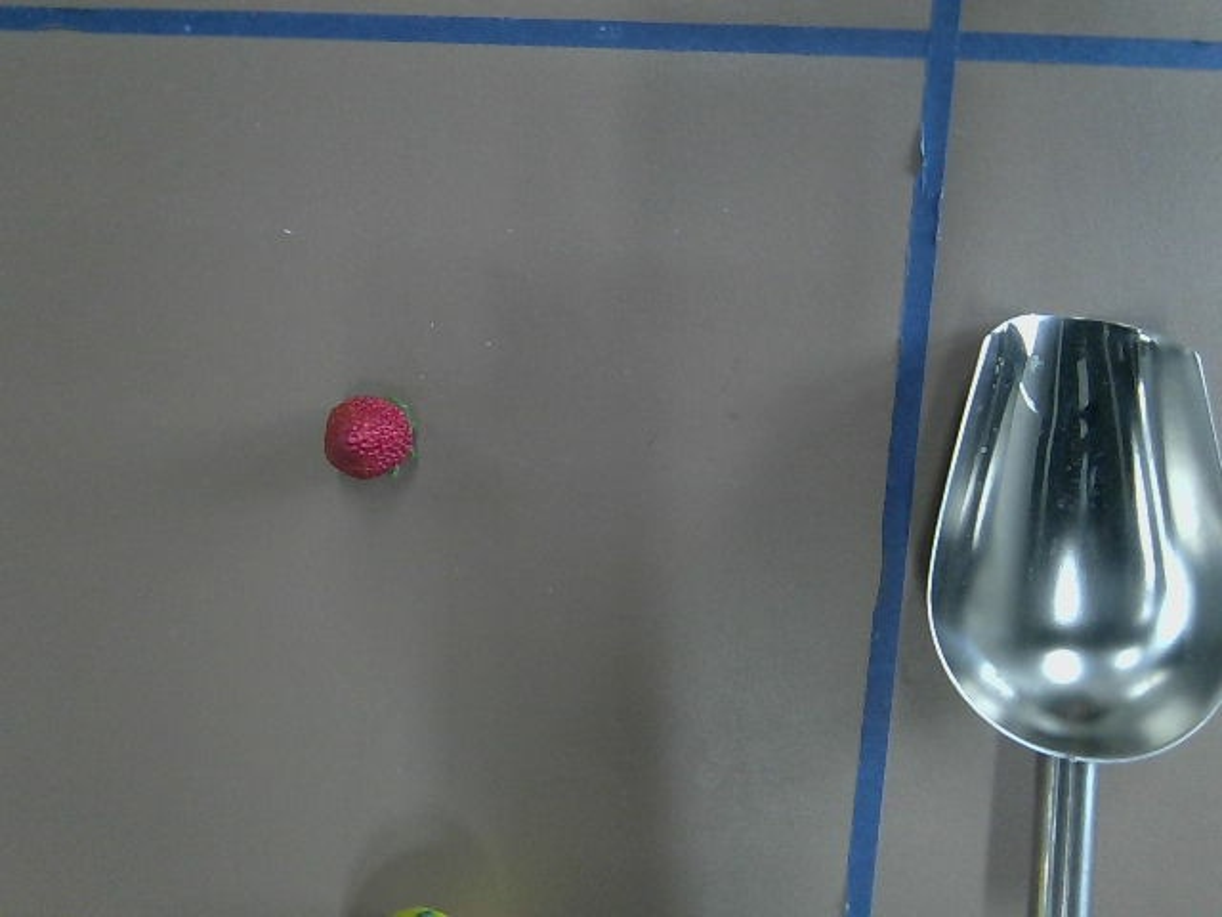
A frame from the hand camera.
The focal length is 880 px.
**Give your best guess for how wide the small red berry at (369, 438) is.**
About 3.3 centimeters

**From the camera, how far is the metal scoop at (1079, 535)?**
About 30.1 centimeters

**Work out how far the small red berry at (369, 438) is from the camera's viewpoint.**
About 32.2 centimeters

